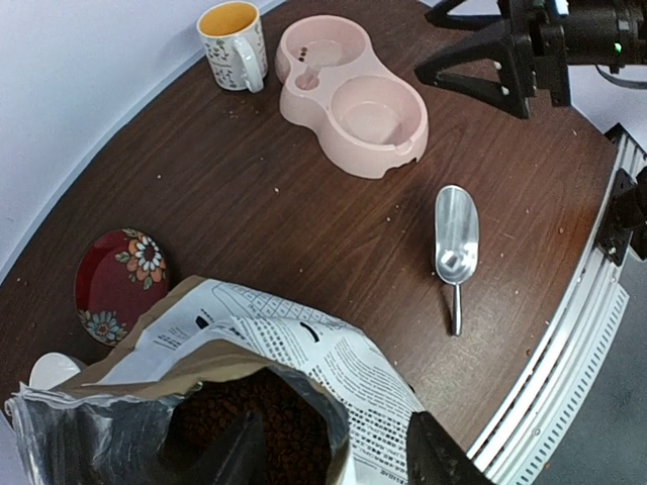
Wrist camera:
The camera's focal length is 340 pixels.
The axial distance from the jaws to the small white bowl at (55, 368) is 17 cm.
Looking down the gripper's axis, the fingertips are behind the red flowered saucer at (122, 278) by 28 cm.
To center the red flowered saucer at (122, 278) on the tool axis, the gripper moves 29 cm to the left and 11 cm down.
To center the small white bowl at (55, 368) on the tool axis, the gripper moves 36 cm to the left and 18 cm down.
